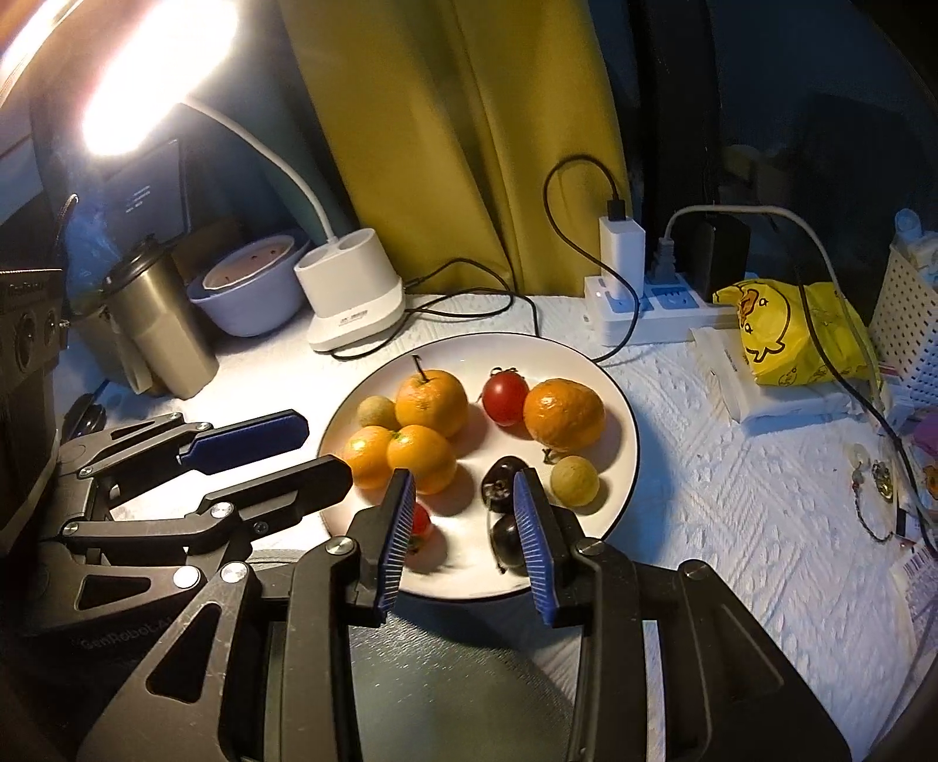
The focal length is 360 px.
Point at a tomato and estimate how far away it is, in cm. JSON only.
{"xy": [506, 390], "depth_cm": 20.2}
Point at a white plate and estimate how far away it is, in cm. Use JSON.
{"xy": [454, 567], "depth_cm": 15.6}
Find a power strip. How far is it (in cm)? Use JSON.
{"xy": [669, 308], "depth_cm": 24.0}
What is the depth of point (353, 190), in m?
0.304
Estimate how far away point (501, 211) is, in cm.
28.8
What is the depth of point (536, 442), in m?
0.202
